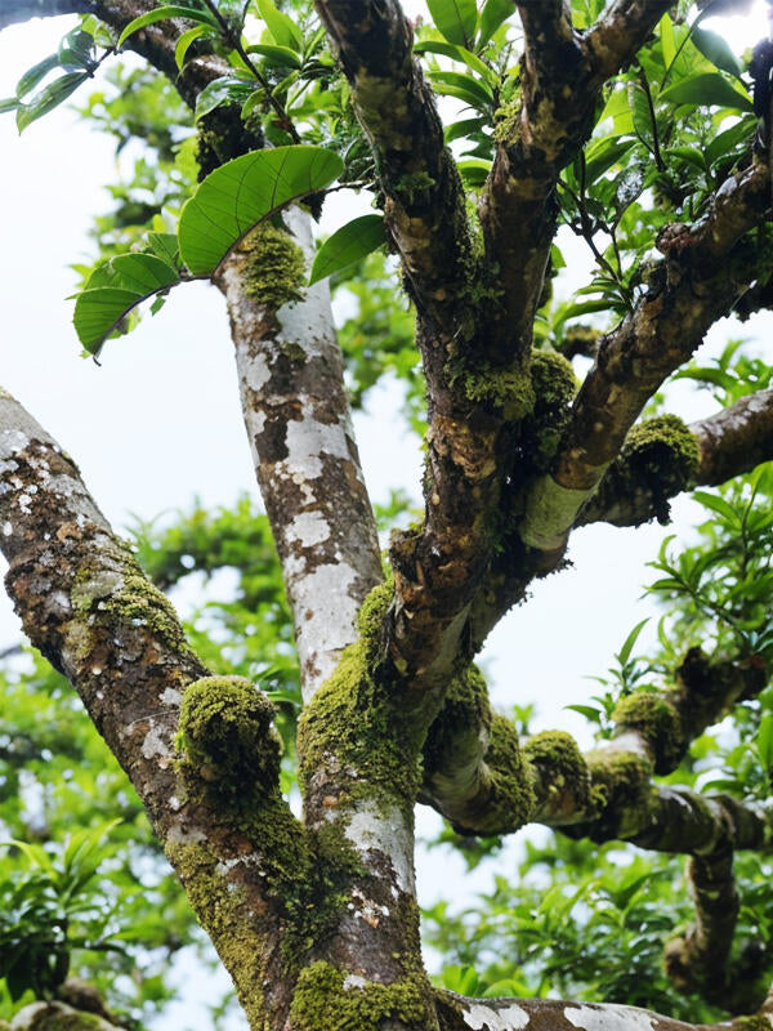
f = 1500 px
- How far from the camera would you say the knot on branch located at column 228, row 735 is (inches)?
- It's about 41.3 in away.
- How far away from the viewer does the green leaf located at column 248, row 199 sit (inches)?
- I'd estimate 39.7 in.
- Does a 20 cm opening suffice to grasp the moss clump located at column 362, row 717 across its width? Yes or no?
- Yes
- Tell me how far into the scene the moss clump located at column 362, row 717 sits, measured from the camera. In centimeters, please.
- Close to 114.9 cm.
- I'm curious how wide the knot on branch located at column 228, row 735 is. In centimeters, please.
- Around 8.6 cm across.
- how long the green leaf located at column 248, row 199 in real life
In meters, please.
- Best guess, 0.115 m.
